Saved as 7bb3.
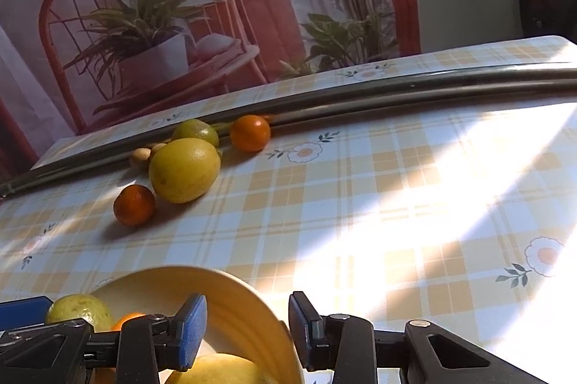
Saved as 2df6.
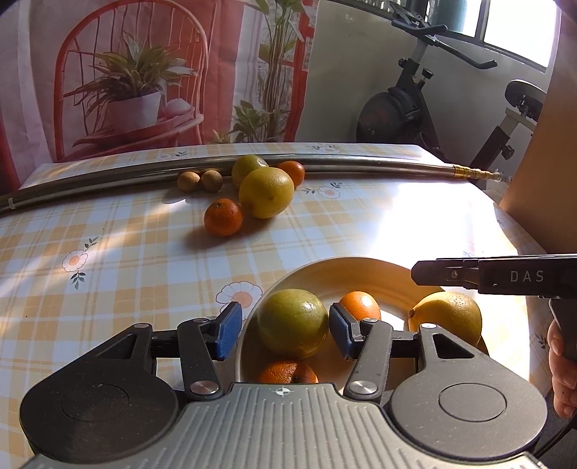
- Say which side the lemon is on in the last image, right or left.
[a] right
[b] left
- [a] right
